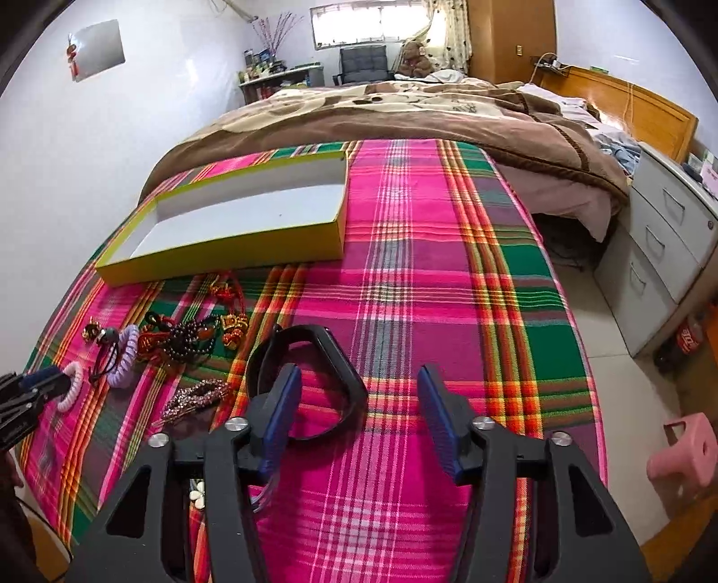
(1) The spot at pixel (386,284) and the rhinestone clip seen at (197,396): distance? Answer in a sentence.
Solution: They're about 13.5 centimetres apart.
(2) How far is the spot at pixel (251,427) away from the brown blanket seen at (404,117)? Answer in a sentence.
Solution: My estimate is 87.4 centimetres.
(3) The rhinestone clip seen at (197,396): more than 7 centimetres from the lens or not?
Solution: yes
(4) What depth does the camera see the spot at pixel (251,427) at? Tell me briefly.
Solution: Maybe 7.4 centimetres.
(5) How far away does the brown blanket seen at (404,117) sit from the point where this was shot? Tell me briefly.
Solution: 69.1 centimetres.
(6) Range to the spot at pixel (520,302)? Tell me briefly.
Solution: Depth: 15.6 centimetres.
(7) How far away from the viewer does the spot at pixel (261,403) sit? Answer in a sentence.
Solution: It's about 8.7 centimetres away.
